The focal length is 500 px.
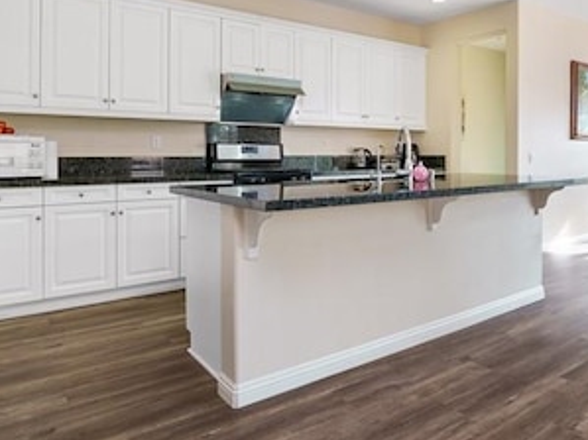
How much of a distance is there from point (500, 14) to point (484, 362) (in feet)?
12.8

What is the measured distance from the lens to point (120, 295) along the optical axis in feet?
13.3

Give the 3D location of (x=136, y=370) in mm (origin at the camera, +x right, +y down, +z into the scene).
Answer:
(-750, 719, 2763)

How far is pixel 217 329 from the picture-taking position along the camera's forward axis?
2.49 metres

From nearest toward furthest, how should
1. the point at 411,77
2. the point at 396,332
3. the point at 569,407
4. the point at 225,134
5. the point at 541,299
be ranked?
the point at 569,407
the point at 396,332
the point at 541,299
the point at 225,134
the point at 411,77

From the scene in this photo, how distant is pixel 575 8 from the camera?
4922 mm

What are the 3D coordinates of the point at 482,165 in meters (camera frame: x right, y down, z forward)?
(2.46, -0.71, 6.17)

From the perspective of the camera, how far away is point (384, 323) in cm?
272

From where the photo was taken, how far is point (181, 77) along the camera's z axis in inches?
166

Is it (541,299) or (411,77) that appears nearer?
(541,299)

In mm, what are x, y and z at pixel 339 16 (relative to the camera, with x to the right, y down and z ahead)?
(514, -2253, 5258)

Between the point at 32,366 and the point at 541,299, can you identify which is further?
the point at 541,299

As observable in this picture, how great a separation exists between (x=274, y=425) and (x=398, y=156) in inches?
158

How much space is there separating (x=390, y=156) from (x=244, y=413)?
419 cm

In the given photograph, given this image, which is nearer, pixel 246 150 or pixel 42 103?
pixel 42 103

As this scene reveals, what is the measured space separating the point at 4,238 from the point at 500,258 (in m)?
3.21

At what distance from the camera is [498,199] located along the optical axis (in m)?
3.12

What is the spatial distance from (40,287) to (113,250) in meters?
0.49

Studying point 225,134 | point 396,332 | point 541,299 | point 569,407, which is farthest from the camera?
point 225,134

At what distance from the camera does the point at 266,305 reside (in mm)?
2343

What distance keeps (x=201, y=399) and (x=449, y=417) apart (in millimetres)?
1071

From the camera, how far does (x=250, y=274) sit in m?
2.28

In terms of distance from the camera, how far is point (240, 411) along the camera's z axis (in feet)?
7.49
